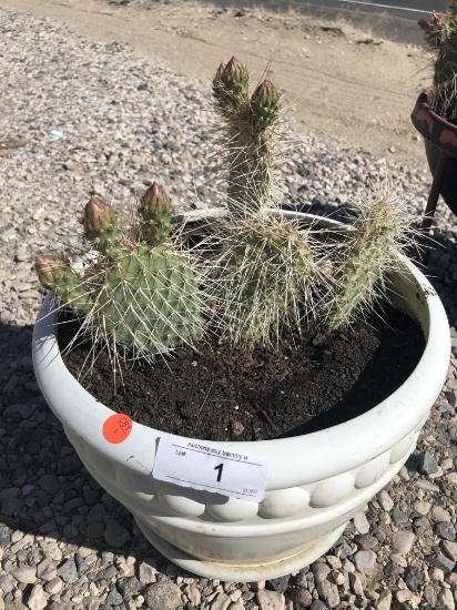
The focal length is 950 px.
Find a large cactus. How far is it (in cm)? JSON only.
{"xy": [229, 253], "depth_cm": 95.2}
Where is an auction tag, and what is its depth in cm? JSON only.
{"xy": [211, 469], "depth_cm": 79.9}
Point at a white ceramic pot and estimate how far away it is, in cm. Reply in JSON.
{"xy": [293, 473], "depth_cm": 80.1}
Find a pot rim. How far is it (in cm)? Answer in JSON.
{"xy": [285, 450], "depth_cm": 80.9}
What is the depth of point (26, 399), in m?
1.262
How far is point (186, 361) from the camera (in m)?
0.973
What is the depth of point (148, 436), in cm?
82.0
